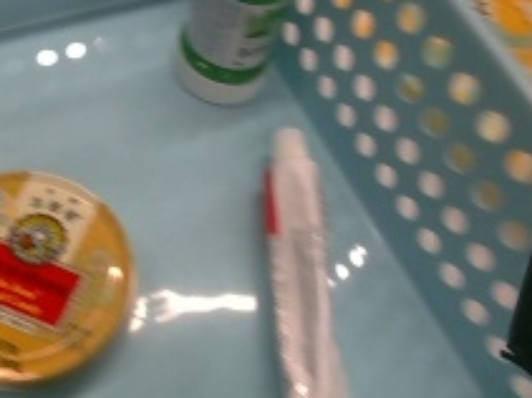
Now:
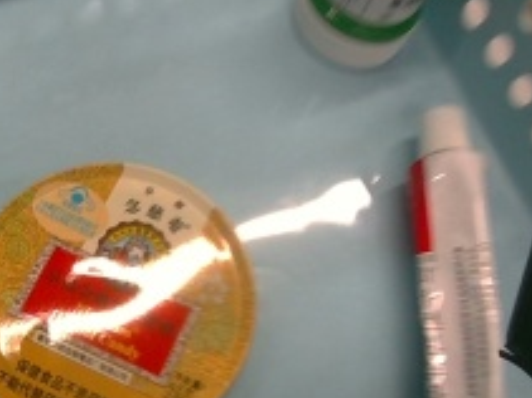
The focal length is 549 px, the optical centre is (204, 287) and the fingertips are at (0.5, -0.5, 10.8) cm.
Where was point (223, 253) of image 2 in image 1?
[107, 235]
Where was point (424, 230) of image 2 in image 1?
[272, 218]
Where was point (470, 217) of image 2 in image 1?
[305, 207]
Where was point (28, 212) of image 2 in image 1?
out of view
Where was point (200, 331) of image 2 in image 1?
[89, 292]
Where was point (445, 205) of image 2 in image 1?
[286, 198]
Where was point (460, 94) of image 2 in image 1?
[308, 122]
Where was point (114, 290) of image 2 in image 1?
[21, 264]
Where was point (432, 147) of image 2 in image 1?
[276, 157]
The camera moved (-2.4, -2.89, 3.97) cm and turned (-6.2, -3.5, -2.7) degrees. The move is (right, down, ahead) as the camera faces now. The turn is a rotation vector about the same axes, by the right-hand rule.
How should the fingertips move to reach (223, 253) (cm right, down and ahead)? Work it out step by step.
Same point in image 1: (107, 235)
Lens distortion: small
With the camera's turn undone = (107, 235) rotated by (6.2, 3.5, 2.7) degrees = (144, 171)
Disparity in y = 171 - 253 = -82 px
Pixels from centre = 171 - 287 = -116 px
Depth = (focal length * move down - pixels from centre * move ahead) / disparity = (549 * (-2.89) - (-116) * 3.97) / (-82) = (-1586.61 - (-460.52)) / (-82) = -1126.09 / (-82) = 13.7 cm
Right of the camera = (x - centre x) * depth / focal length = (223 - 204) * 13.7 / 549 = 0.5 cm
Down from the camera = (y - centre y) * depth / focal length = (253 - 287) * 13.7 / 549 = -0.8 cm
From the fingertips = (right, down, depth) - fingertips = (0.5, -0.8, 13.7) - (0.5, -0.5, 10.8) = (0.0, -0.3, 2.9) cm
Between the fingers? no
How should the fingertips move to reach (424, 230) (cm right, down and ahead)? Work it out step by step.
Same point in image 1: (272, 218)
Lens distortion: small
With the camera's turn undone = (272, 218) rotated by (6.2, 3.5, 2.7) degrees = (313, 160)
Disparity in x = 313 - 424 = -111 px
Pixels from centre = 313 - 204 = 109 px
Depth = (focal length * move right - pixels from centre * move ahead) / disparity = (549 * (-2.4) - 109 * 3.97) / (-111) = (-1317.6 - 432.73) / (-111) = -1750.33 / (-111) = 15.8 cm
Right of the camera = (x - centre x) * depth / focal length = (424 - 204) * 15.8 / 549 = 6.3 cm
Down from the camera = (y - centre y) * depth / focal length = (230 - 287) * 15.8 / 549 = -1.6 cm
From the fingertips = (right, down, depth) - fingertips = (6.3, -1.6, 15.8) - (0.5, -0.5, 10.8) = (5.8, -1.1, 5.0) cm
Between the fingers? no
